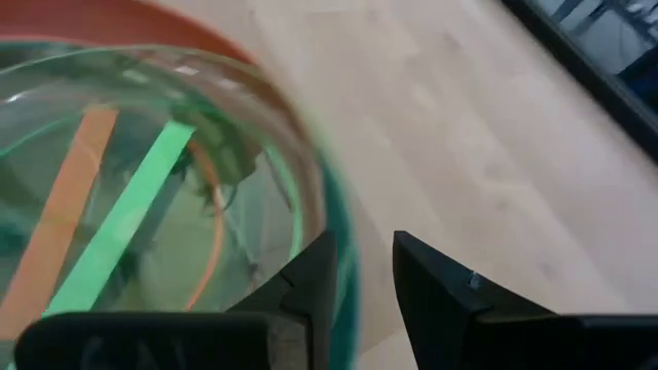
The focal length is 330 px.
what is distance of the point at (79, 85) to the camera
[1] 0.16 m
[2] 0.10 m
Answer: 1
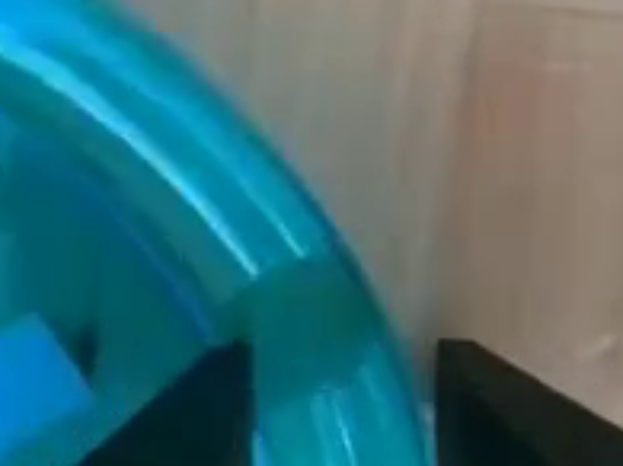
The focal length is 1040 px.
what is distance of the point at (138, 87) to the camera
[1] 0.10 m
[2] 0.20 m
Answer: 1
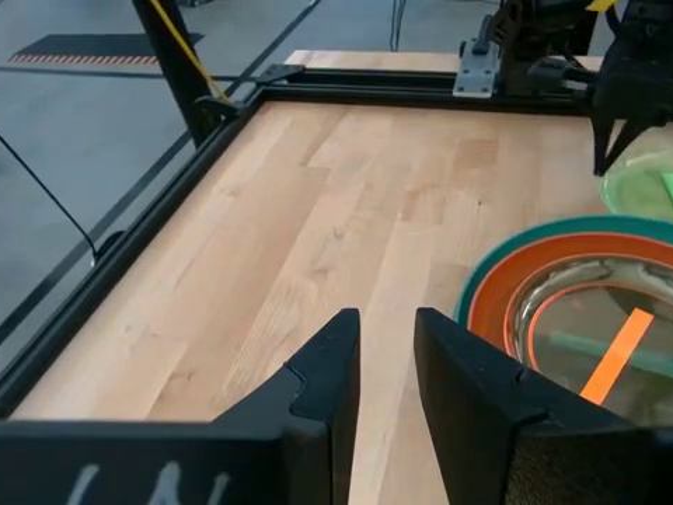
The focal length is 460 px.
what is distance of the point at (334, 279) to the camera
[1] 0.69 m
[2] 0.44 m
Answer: 2
